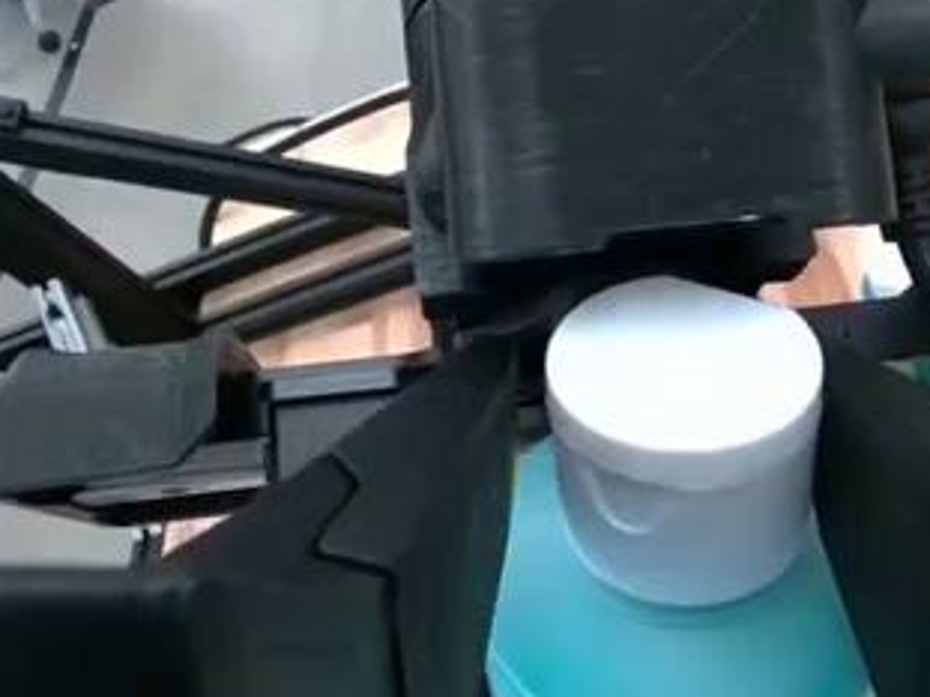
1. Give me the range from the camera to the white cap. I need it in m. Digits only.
0.089
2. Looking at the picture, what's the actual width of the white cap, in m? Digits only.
0.025
